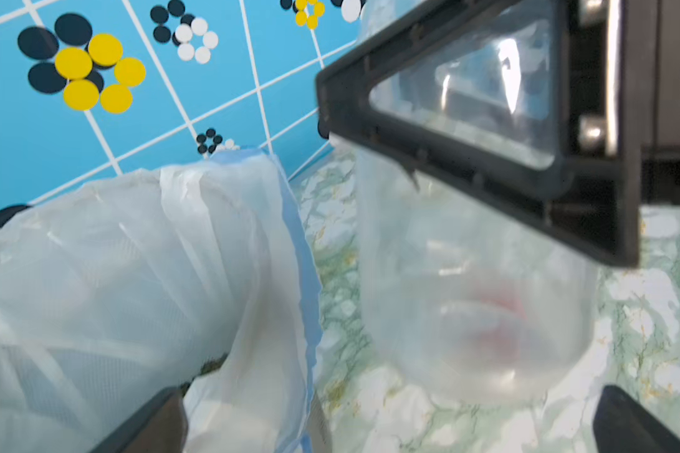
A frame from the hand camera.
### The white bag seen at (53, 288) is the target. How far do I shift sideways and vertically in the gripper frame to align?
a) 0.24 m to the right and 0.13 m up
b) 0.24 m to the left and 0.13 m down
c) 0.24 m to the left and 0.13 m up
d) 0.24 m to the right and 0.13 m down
b)

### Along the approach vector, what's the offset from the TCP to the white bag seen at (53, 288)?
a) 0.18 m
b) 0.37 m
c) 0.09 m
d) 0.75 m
a)

